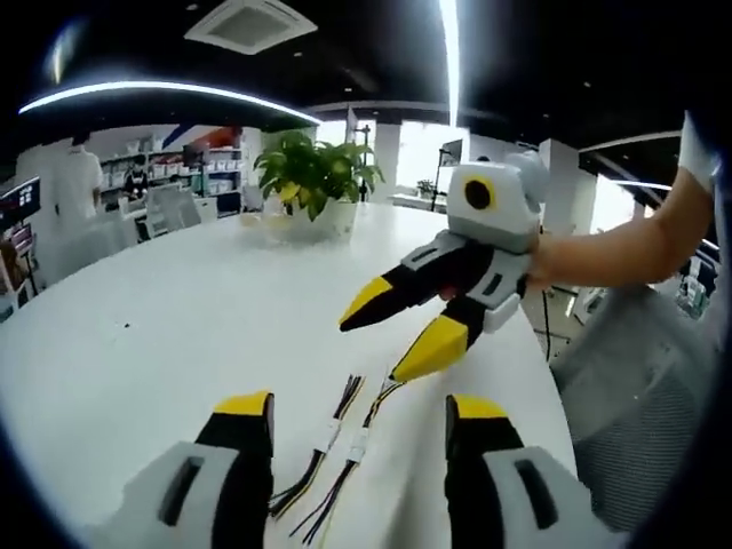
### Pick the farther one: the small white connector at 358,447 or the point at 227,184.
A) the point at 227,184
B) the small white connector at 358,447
A

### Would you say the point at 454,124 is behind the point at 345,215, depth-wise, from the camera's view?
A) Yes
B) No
A

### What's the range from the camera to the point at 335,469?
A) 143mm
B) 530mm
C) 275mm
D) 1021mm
A

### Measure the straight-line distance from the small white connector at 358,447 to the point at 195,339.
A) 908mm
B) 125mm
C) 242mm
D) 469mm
C

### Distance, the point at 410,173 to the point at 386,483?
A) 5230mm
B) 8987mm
A

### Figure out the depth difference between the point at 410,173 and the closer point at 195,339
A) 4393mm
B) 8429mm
A

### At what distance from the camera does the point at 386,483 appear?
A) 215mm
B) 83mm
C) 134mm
C

